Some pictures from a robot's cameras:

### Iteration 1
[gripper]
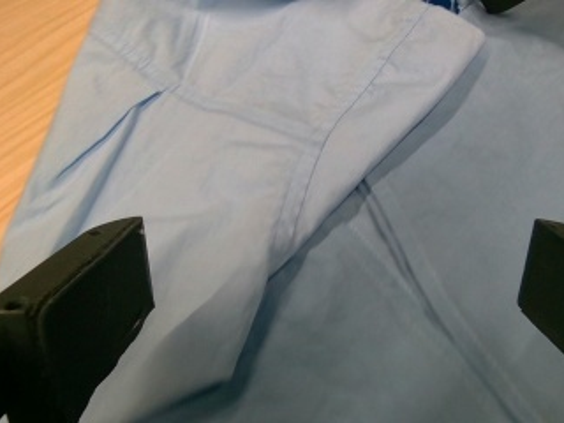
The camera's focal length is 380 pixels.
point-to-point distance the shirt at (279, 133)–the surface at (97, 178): 7.6 cm
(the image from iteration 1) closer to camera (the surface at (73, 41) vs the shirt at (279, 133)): the shirt at (279, 133)

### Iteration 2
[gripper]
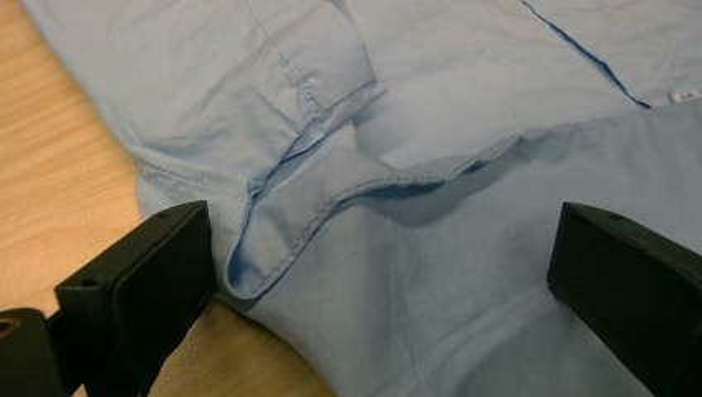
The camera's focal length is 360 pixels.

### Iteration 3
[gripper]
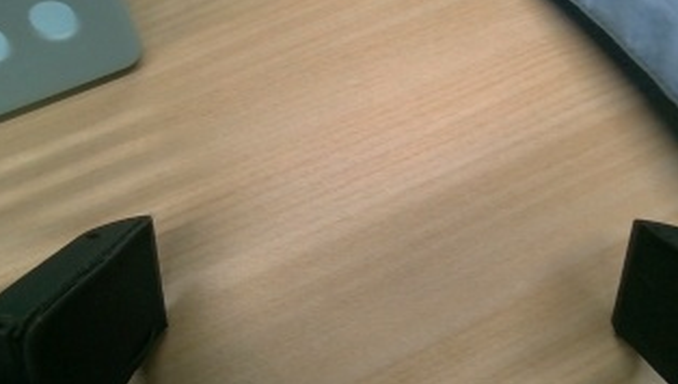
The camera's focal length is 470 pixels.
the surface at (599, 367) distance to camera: 9.1 cm
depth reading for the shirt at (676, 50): 12.6 cm
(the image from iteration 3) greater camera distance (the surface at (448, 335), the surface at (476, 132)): the surface at (476, 132)
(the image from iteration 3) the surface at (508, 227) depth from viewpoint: 10.5 cm
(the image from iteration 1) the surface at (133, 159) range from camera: 16.1 cm
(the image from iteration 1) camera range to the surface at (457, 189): 13.8 cm
